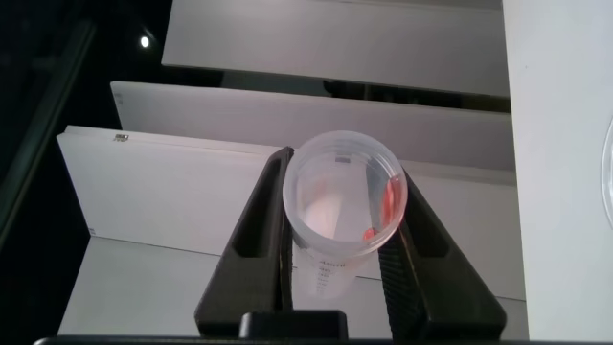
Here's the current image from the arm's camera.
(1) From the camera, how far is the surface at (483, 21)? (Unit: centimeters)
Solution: 142.4 centimeters
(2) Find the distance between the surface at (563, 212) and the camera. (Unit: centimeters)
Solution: 24.7 centimeters
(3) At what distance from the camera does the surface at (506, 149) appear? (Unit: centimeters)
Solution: 103.3 centimeters
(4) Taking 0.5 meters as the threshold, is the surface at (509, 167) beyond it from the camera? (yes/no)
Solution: yes
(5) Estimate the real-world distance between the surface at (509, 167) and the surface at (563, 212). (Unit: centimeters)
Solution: 94.3 centimeters
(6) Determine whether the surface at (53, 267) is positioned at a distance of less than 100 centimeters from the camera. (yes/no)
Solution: no
